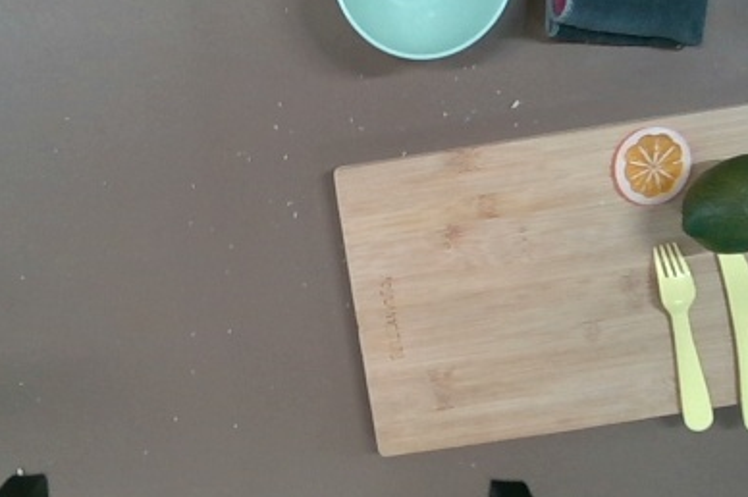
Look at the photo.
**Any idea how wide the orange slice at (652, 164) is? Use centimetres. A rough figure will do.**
6 cm

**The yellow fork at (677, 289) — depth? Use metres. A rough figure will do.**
Roughly 0.56 m from the viewpoint.

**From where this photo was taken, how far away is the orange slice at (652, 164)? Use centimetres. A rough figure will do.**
That's 54 cm.

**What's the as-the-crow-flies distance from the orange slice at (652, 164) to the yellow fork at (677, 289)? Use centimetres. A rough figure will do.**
10 cm

